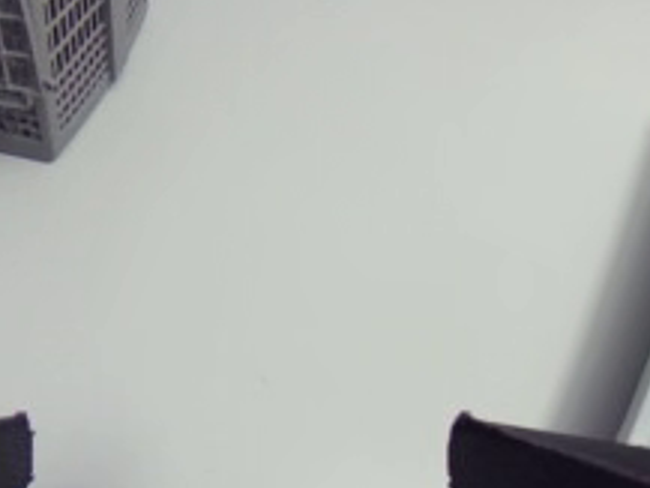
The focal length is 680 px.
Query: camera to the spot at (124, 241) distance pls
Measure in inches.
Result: About 11.9 in
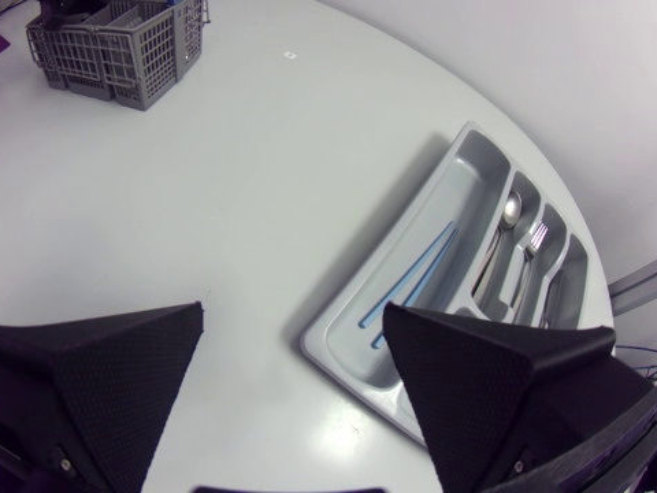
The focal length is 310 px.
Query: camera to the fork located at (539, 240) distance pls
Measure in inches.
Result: About 15.0 in
